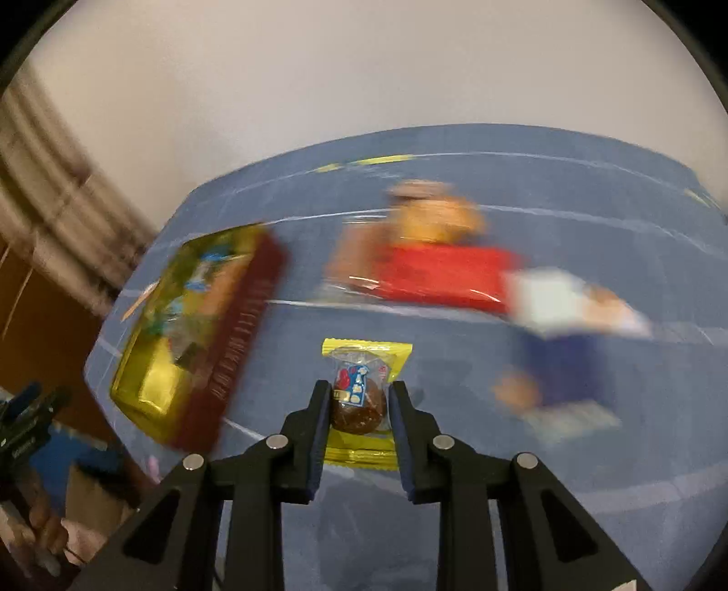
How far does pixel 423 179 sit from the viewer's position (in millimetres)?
312

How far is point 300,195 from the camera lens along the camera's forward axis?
0.393 meters

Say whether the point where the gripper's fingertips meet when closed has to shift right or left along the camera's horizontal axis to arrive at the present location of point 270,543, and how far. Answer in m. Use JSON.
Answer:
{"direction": "left", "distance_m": 0.020}

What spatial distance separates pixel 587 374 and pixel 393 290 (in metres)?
0.165

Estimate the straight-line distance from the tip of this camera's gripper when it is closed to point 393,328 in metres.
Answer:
0.095

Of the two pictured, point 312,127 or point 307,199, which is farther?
point 312,127

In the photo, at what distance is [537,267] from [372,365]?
6.82 inches

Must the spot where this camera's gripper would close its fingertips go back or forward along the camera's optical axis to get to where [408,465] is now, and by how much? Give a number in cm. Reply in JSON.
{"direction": "back", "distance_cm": 5.5}

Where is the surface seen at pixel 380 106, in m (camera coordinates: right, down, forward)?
(0.036, -0.364, 0.396)

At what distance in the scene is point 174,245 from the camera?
50.4 cm

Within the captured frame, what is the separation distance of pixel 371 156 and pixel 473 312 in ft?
1.017

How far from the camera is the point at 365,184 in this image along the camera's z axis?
346mm

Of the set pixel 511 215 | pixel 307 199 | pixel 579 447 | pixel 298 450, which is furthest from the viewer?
pixel 307 199

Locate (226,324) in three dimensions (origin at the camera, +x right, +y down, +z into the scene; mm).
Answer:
(-121, 11, 233)

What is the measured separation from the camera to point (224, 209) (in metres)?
0.481

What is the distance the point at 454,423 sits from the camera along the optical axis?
0.533 ft

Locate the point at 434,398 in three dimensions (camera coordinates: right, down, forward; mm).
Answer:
(50, 58, 178)

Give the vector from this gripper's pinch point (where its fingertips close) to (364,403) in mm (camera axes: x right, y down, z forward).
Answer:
(1, 1, -19)

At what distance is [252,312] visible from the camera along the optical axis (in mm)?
265

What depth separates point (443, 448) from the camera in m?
0.074

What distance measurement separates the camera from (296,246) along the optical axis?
0.327 meters

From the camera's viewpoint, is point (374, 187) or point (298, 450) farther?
point (374, 187)

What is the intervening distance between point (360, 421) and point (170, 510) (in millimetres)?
80

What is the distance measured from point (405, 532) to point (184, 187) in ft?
3.167

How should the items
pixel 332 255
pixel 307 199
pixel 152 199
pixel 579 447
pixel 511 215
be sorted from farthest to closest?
pixel 152 199 → pixel 307 199 → pixel 332 255 → pixel 511 215 → pixel 579 447

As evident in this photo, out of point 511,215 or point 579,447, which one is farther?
point 511,215

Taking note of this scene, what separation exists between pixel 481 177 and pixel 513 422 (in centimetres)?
26.2
